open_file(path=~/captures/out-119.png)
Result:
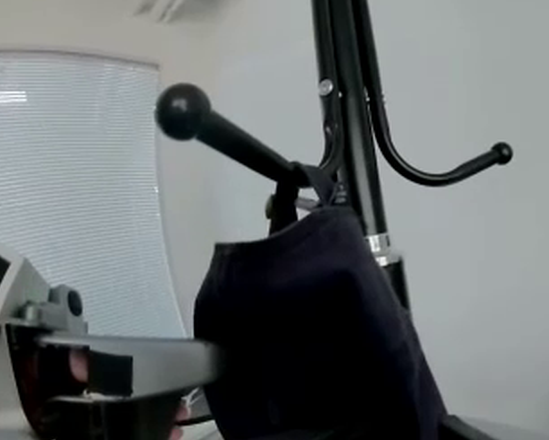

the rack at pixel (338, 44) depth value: 7.9 in
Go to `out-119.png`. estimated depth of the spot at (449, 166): 26.9 in
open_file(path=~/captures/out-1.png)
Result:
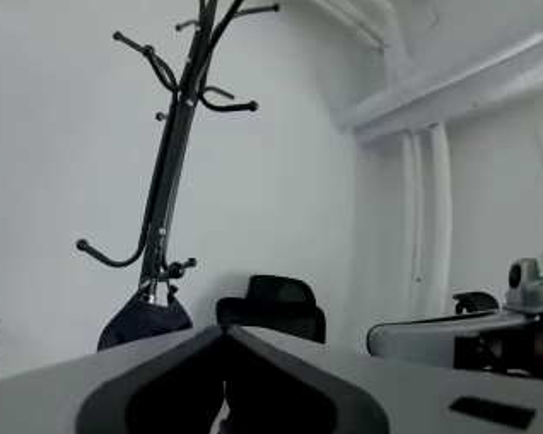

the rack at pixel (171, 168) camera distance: 16.4 in
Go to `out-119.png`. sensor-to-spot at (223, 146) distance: 4.9 in
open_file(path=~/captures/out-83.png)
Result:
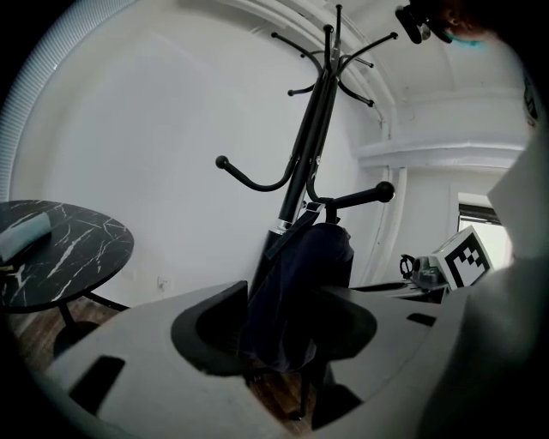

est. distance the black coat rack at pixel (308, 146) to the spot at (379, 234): 56.4 in
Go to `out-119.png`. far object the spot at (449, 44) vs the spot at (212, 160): The spot at (212, 160)
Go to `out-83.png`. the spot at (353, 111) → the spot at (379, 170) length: 33.3 in
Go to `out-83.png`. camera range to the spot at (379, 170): 51.5 in
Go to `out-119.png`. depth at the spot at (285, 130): 49.8 in
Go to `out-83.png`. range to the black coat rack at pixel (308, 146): 7.7 in
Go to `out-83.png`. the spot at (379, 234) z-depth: 44.8 in
